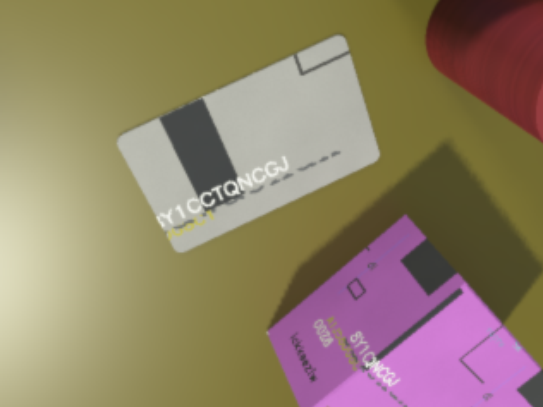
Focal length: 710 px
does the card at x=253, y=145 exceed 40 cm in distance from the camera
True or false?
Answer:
false
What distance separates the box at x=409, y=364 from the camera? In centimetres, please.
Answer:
approximately 26.2 cm
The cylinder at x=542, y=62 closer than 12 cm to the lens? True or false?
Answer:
false
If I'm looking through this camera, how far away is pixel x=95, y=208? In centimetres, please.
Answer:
approximately 25.0 cm
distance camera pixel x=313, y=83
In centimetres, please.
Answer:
approximately 25.0 cm
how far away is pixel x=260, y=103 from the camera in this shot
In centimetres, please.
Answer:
approximately 24.8 cm
